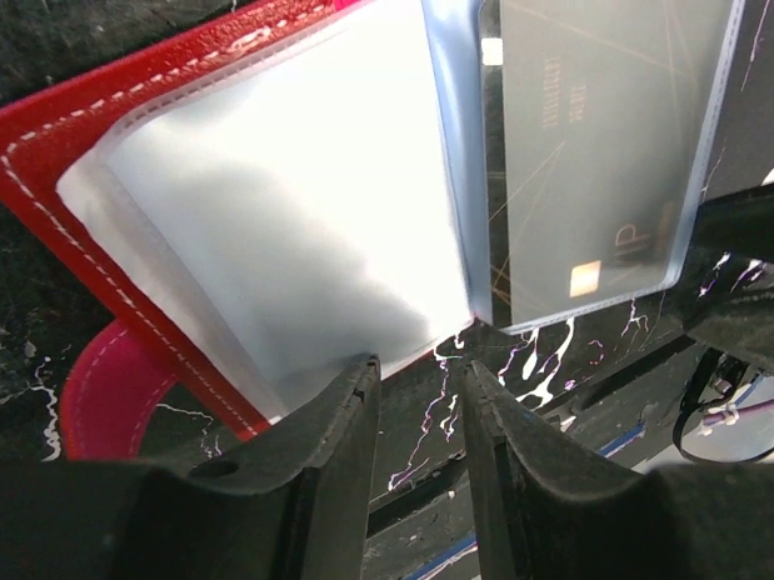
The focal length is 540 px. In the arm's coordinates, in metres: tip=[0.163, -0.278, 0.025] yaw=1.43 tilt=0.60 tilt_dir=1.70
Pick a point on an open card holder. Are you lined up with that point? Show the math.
Open card holder: pixel (20, 131)
Going straight down, the gripper lands at: (407, 357)
Gap right in the image ≈ -0.062 m
Gap up in the image ≈ 0.079 m
Image right, in the arm's axes = (cos(yaw), sin(yaw)) = (cos(1.43), sin(1.43)) = (0.140, 0.990)
Image up, in the arm's axes = (-sin(yaw), cos(yaw)) = (-0.990, 0.140)
Move = gap right × image right + gap up × image up = -0.062 × (0.140, 0.990) + 0.079 × (-0.990, 0.140) = (-0.087, -0.050) m
New position = tip + move = (0.163, -0.278) + (-0.087, -0.050) = (0.076, -0.328) m
Distance to move = √((-0.087)² + (-0.050)²) = 0.100 m
Lined up (within 0.02 m)? 0.100 ≥ 0.02, so no
